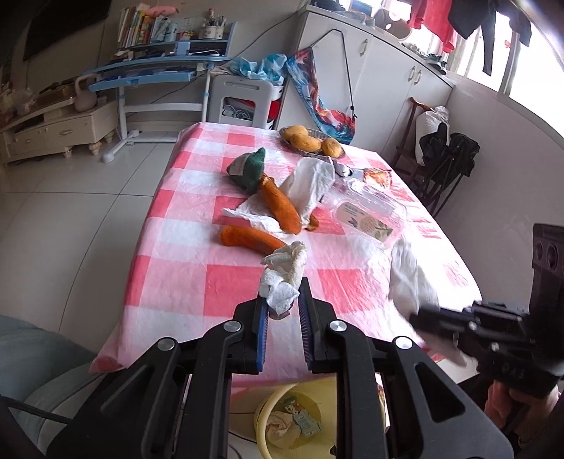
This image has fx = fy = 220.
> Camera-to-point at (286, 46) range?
39.2in
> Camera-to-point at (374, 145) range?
53.1in
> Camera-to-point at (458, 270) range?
10.6in
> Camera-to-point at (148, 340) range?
5.0in
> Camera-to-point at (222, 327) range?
3.0in
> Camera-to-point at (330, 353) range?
2.6in
